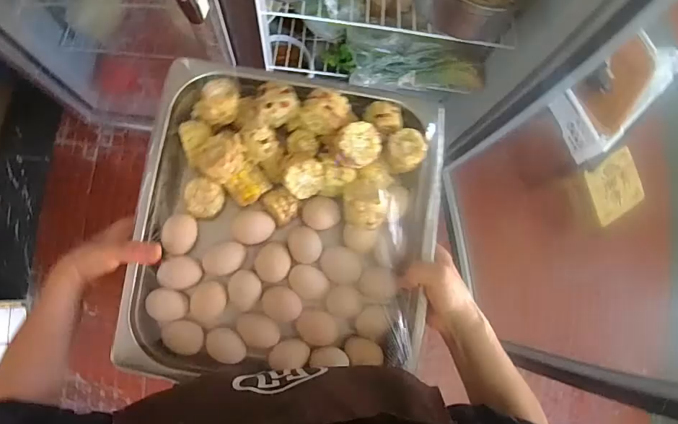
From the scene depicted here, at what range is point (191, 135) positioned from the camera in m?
0.463

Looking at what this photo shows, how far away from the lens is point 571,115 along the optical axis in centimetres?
101.5

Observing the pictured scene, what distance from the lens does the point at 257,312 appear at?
1.577 feet

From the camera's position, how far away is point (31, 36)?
819 millimetres

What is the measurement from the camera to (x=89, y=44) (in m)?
0.980

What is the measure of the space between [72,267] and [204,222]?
160mm

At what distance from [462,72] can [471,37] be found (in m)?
0.173

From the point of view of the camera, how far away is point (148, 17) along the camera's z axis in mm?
980

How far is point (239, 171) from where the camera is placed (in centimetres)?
47.0

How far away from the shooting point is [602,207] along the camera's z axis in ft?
4.336

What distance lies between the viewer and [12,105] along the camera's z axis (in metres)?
1.340

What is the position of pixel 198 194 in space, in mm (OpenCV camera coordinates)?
(-151, -17, 462)

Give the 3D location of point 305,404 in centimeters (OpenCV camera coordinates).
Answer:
(-1.8, 13.7, 29.4)

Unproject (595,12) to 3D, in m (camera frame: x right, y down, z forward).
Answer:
(0.409, -0.270, 0.545)
